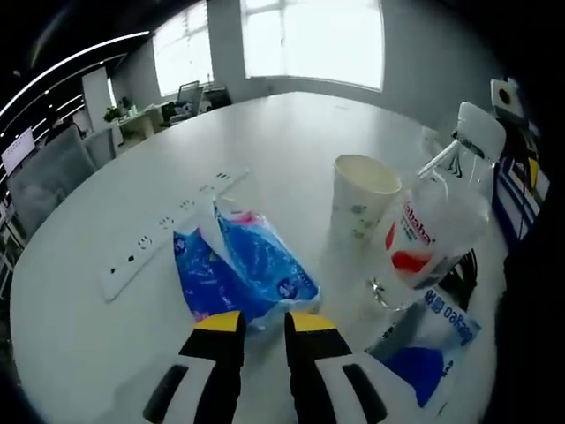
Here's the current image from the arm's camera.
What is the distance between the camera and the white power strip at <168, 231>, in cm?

Approx. 23.4 cm.

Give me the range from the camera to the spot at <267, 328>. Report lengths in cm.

Approx. 14.7 cm.

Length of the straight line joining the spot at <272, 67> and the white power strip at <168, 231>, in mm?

Approx. 2541 mm.

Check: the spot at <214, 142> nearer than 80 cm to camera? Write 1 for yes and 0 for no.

1

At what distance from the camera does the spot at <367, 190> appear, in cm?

Approx. 13.9 cm.

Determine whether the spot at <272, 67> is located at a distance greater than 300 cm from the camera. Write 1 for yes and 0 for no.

0

